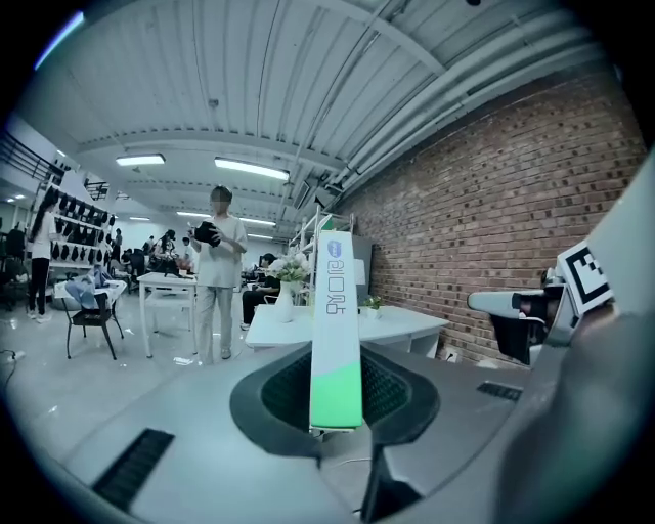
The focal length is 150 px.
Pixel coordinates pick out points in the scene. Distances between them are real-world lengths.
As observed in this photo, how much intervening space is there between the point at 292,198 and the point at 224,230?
2863 millimetres

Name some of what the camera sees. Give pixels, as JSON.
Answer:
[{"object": "box", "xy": [336, 328]}]

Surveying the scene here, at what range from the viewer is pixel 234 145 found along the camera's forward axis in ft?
5.50

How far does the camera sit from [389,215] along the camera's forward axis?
5.671ft

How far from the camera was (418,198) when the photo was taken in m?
1.36

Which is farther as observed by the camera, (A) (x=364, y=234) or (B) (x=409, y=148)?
(A) (x=364, y=234)

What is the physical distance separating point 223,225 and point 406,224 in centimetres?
179.4

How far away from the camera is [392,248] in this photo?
5.437ft

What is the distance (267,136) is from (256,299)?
97.74 inches

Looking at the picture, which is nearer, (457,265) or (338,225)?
(457,265)

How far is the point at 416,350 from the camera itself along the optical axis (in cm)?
102.5

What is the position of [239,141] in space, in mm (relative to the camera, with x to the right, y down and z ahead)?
(-1251, -1712, 1669)

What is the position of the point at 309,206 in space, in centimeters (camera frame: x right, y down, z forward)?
(-42.5, -126.2, 331.1)

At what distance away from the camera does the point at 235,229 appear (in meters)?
1.28

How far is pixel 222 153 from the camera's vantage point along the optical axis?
199.4 centimetres

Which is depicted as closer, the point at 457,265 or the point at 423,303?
the point at 457,265

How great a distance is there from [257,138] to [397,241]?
237.5 centimetres

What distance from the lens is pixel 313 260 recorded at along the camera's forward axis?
2152 mm
